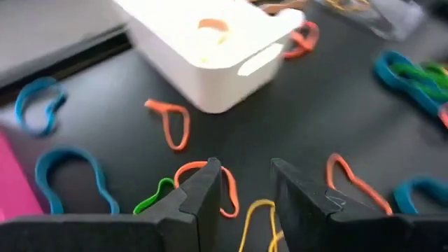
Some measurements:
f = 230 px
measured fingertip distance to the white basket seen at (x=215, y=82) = 12.0 centimetres
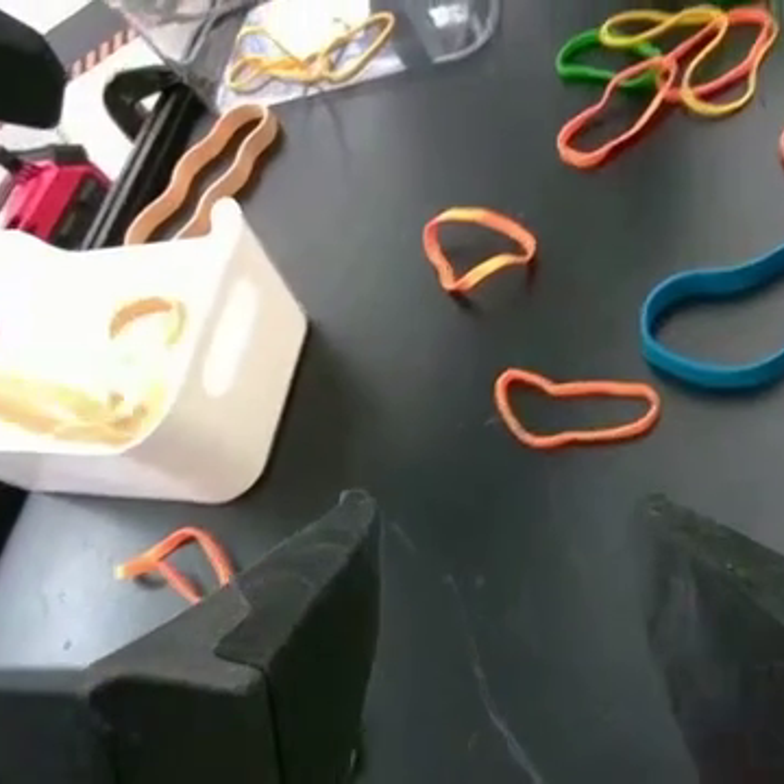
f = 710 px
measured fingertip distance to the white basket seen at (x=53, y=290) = 41.1 centimetres
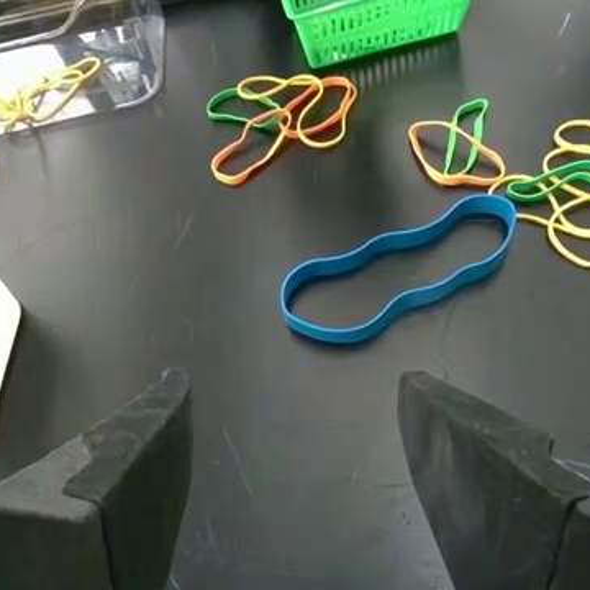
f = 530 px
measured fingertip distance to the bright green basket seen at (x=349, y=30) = 39.0 centimetres
